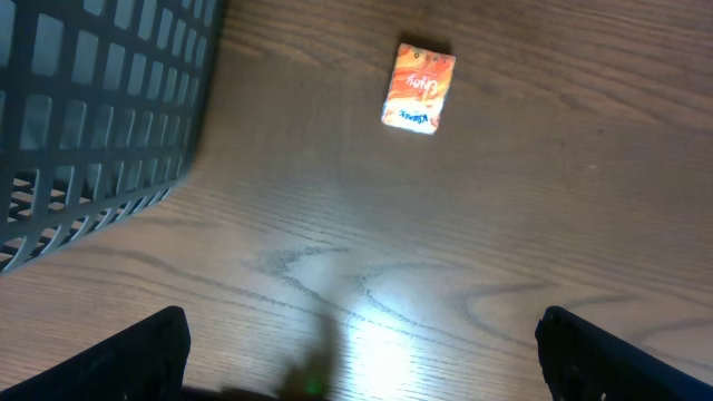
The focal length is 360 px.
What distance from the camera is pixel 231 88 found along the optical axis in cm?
37.5

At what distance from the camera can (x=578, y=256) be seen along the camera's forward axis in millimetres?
381

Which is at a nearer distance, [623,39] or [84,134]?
[84,134]

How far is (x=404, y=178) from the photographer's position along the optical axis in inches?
14.92

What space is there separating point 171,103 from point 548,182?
14.25 inches

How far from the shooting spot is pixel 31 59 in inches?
5.96

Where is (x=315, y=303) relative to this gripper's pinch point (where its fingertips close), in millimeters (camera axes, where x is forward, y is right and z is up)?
(307, -48, -80)

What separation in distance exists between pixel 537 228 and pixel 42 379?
0.399m

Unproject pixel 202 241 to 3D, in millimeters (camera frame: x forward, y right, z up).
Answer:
(400, -174, -44)

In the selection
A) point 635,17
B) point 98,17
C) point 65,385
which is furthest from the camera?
point 635,17

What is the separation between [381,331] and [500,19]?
347 millimetres

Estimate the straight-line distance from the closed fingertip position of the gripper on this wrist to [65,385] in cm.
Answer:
6.0

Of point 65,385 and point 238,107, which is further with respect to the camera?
point 238,107

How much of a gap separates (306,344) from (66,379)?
0.372m

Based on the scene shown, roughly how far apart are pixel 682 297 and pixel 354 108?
0.401m

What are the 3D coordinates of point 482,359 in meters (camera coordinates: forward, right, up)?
(0.402, 0.138, -0.177)

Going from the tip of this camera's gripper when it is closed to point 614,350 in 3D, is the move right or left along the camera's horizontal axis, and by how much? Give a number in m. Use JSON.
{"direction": "right", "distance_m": 0.050}

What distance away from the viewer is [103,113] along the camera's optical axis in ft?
0.686

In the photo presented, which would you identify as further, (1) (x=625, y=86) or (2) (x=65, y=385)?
(1) (x=625, y=86)

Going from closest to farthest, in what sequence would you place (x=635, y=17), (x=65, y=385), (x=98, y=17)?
(x=65, y=385) → (x=98, y=17) → (x=635, y=17)

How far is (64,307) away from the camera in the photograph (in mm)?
419

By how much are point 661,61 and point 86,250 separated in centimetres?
63.9

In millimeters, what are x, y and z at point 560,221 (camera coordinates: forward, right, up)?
(377, 211, -21)

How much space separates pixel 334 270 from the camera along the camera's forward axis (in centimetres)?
39.6

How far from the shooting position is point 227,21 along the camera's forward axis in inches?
14.39

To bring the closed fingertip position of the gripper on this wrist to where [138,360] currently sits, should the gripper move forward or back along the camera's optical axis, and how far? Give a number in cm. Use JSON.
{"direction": "back", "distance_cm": 1.7}

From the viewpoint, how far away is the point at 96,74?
19.3cm
